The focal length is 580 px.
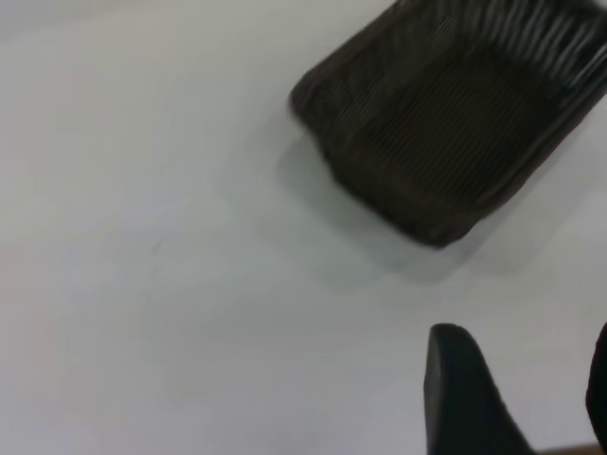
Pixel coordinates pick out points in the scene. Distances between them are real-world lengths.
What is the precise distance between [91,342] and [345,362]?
199 mm

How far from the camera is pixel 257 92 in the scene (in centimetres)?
60.2

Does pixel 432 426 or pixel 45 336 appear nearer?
pixel 432 426

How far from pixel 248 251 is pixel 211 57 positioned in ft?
0.803

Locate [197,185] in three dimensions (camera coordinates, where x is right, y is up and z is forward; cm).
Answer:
(-10.4, 4.6, 53.9)

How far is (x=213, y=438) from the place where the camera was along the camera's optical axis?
0.423 m

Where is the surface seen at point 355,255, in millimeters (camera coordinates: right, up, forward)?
(39, -18, 506)

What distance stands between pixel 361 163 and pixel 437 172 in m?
0.123

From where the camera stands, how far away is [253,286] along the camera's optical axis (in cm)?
48.7

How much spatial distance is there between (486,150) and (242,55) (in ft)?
0.907

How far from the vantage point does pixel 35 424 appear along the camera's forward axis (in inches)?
16.67

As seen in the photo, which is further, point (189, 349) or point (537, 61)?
point (537, 61)

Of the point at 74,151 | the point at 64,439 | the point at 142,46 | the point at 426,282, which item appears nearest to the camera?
the point at 64,439

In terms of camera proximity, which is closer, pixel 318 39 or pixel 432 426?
pixel 432 426

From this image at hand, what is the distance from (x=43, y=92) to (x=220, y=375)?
353 mm

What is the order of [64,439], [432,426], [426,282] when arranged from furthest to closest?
[426,282] > [64,439] > [432,426]

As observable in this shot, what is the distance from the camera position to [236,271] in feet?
1.619

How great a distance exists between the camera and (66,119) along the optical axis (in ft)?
1.883

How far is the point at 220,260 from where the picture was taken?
49.9 centimetres

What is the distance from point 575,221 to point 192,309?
0.350 metres

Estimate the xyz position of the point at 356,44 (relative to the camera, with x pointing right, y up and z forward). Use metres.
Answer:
(0.040, 0.165, 0.505)

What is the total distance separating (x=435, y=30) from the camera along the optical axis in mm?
570

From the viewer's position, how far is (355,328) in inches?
18.52
